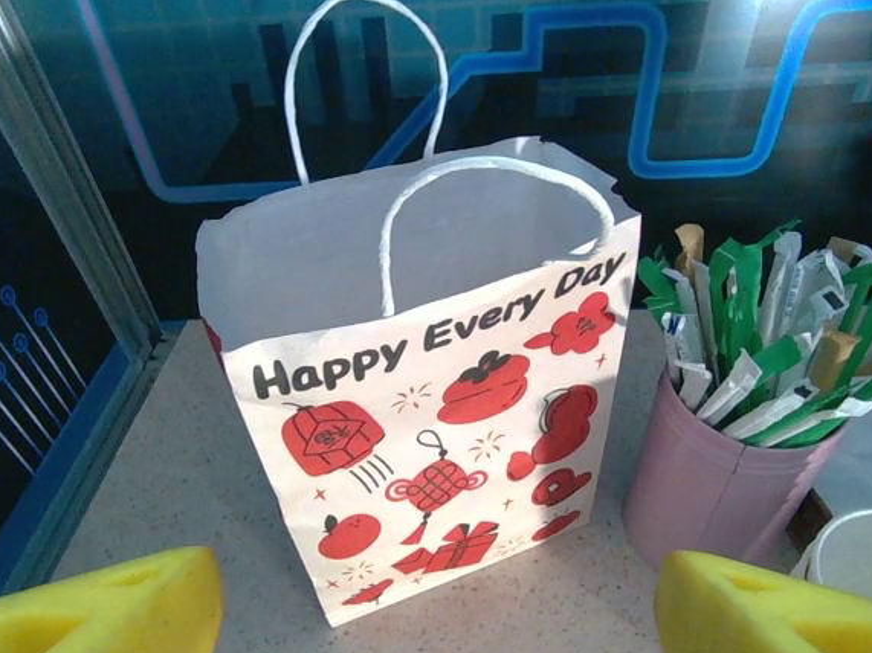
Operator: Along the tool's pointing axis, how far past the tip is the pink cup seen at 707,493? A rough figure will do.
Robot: 21 centimeters
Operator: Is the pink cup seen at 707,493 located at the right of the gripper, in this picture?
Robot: Yes
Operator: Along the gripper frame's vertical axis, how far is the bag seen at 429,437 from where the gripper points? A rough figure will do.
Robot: Down: 11 centimeters
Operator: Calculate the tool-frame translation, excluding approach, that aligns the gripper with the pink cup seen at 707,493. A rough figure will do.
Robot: Right: 16 centimeters, then down: 16 centimeters
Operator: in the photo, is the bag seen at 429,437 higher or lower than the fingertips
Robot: Higher
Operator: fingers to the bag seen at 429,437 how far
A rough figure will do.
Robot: 23 centimeters
